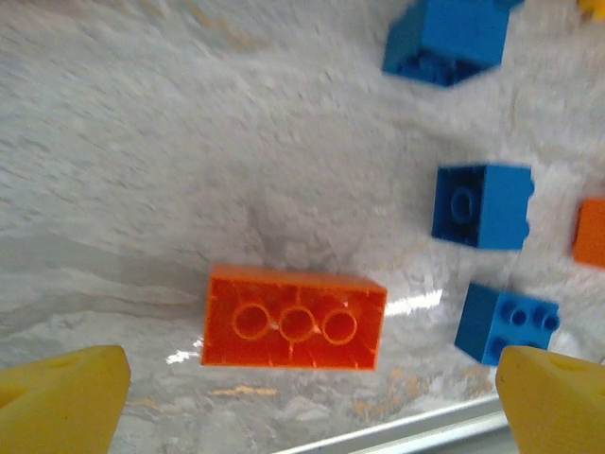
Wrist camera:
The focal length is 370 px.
How much space is there between your fingertips and the small red-orange plastic brick at (293, 317)? About 44 mm
